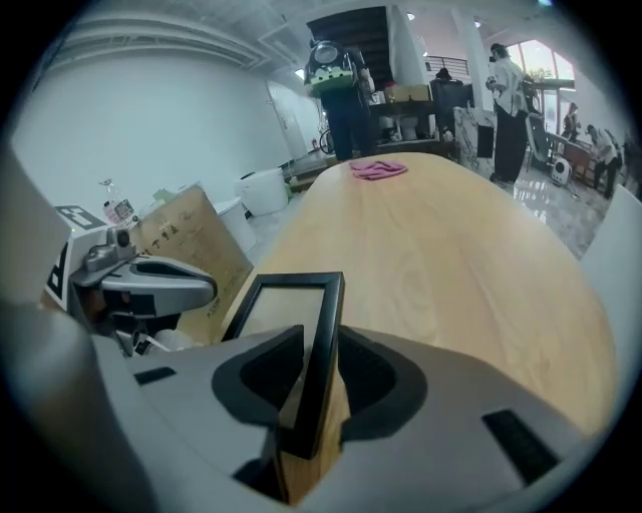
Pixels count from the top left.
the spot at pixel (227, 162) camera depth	1539 mm
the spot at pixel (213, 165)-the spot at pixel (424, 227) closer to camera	the spot at pixel (424, 227)
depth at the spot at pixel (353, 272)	166 mm
